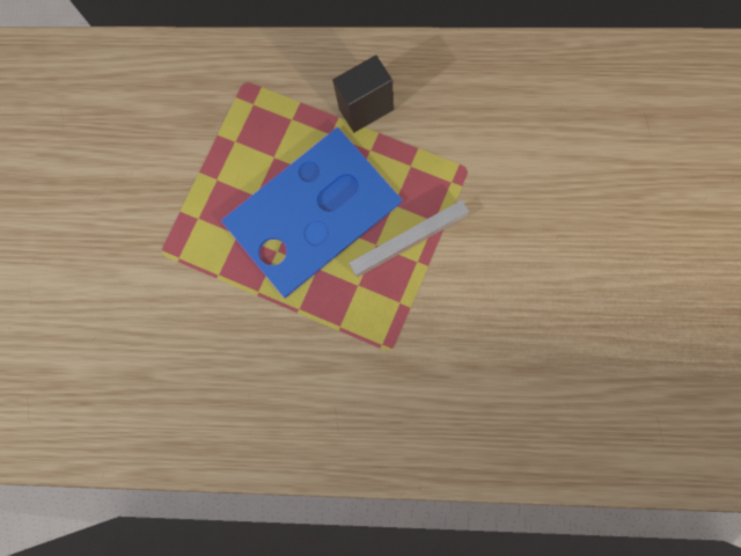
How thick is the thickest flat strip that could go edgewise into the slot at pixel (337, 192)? 0.03 m
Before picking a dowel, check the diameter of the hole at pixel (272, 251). 0.04 m
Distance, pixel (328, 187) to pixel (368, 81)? 0.15 m
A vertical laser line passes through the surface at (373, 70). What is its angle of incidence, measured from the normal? 0°
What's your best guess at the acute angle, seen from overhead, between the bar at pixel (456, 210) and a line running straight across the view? 29°
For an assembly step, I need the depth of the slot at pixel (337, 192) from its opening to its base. 0.01 m
